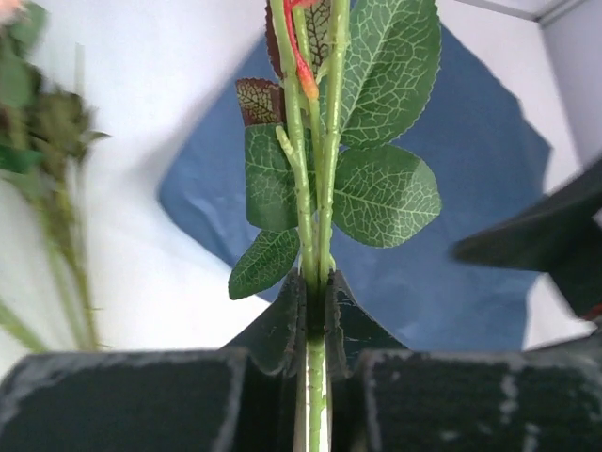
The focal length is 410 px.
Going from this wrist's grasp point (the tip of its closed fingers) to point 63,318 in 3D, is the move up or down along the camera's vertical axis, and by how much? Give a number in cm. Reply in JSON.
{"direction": "down", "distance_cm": 5.9}

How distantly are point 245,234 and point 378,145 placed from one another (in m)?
0.316

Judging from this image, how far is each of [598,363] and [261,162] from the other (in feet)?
0.563

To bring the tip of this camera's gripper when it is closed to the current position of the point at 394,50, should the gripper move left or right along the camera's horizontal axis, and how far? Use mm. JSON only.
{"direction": "right", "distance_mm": 21}

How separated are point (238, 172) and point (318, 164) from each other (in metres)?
0.331

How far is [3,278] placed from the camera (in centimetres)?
33.1

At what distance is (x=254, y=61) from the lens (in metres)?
0.480

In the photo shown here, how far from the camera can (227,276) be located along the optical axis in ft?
1.359

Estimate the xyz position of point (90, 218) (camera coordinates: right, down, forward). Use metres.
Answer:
(-0.188, -0.006, 0.370)

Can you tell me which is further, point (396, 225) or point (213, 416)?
point (396, 225)

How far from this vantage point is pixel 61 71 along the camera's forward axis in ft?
1.262

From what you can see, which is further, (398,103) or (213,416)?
(398,103)

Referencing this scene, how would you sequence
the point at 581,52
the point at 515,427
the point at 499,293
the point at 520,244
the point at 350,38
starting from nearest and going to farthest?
the point at 515,427
the point at 350,38
the point at 520,244
the point at 499,293
the point at 581,52

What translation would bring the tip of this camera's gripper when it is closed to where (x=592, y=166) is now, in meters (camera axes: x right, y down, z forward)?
(0.163, -0.053, 0.076)

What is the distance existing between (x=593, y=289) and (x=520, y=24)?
0.765 metres

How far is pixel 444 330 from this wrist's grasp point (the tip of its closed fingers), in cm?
43.5

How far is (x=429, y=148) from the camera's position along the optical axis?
58.3cm

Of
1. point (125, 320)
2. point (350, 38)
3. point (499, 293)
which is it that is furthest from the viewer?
point (499, 293)

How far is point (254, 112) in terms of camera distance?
0.122 metres

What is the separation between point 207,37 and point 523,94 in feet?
1.956

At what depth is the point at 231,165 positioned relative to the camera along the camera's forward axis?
1.427ft

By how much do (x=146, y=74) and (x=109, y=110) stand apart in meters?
0.055

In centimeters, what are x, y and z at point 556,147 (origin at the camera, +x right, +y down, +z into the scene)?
(49.6, -15.3, 75.6)

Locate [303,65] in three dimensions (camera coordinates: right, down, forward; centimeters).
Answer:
(0.1, -4.2, 10.6)

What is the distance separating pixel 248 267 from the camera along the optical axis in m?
0.138

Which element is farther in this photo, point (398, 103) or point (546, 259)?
point (546, 259)

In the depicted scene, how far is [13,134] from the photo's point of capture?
33.0 centimetres
